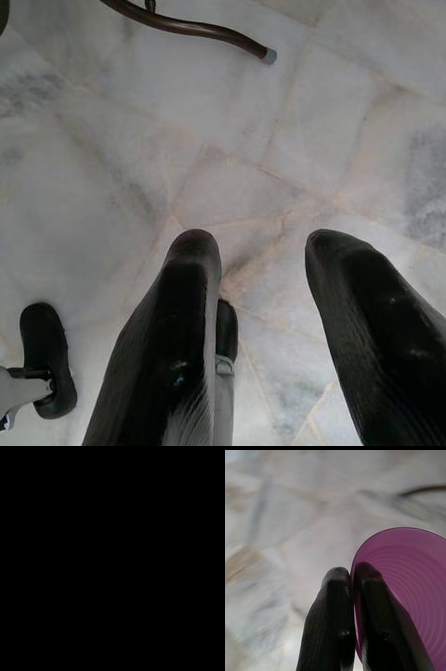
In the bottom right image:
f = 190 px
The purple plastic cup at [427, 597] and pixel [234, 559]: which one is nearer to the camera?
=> purple plastic cup at [427, 597]
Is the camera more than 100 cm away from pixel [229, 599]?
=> No
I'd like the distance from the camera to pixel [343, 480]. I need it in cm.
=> 87.0
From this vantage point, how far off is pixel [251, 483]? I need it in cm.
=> 96.6
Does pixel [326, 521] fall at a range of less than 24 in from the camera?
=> No
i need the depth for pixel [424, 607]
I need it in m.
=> 0.135
